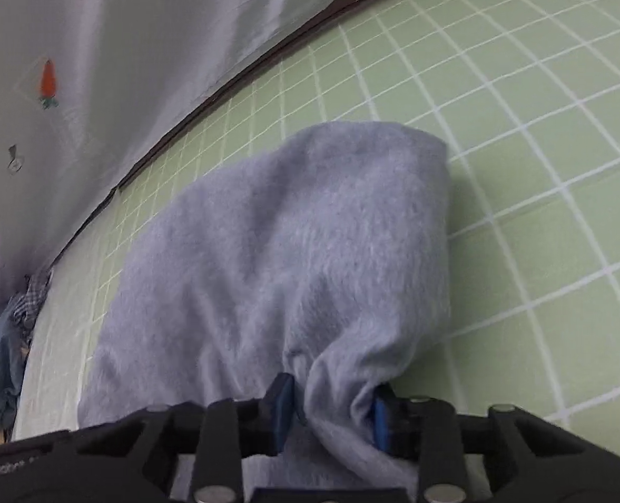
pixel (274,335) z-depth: 14 cm.
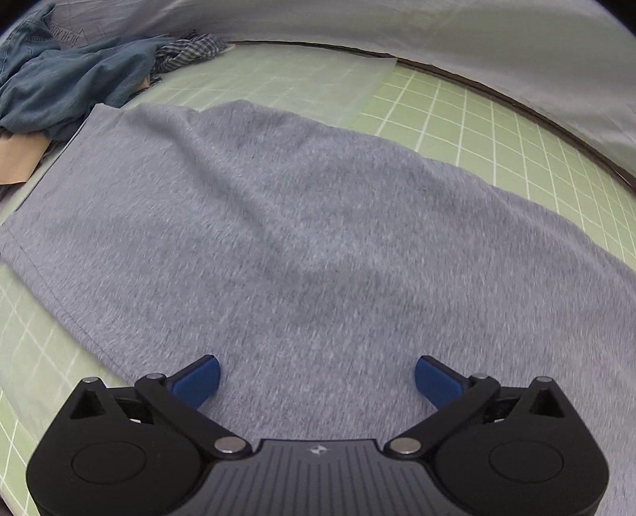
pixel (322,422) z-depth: 13 cm.
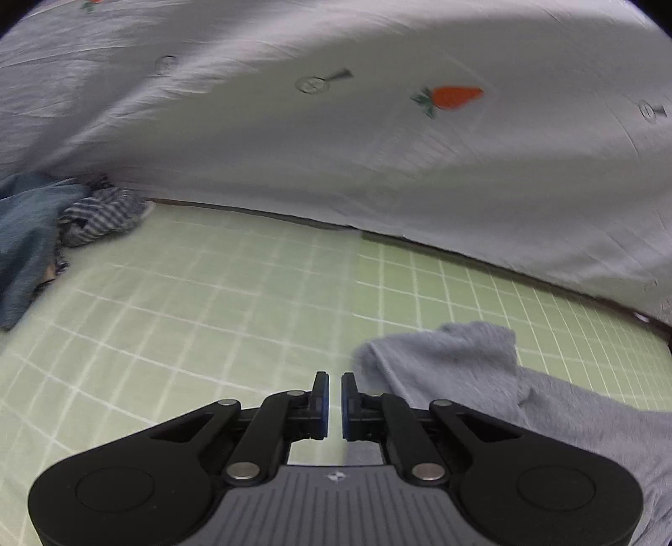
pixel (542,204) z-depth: 30 cm.
